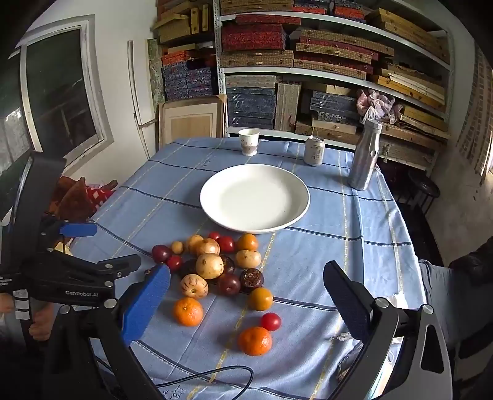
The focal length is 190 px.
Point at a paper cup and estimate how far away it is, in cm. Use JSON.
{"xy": [249, 136], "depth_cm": 60.0}
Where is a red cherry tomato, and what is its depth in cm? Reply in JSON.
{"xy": [269, 321], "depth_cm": 23.6}
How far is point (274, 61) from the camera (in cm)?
101.9
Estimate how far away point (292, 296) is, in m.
0.29
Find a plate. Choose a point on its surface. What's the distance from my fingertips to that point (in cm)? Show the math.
Where the fingertips would meet: at (249, 262), depth ≈ 12.9 cm
Plate: at (247, 198), depth ≈ 46.7 cm
Forward = object depth − fingertip depth = 46.7 − 12.9 = 33.8 cm
Right of the fingertips ≈ -0.3 cm
Down from the fingertips ≈ -6.6 cm
Distance = √(forward² + right² + down²) = √(33.8² + (-0.3)² + (-6.6)²) = 34.4 cm
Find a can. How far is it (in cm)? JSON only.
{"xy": [314, 145], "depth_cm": 54.6}
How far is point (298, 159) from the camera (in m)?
0.63
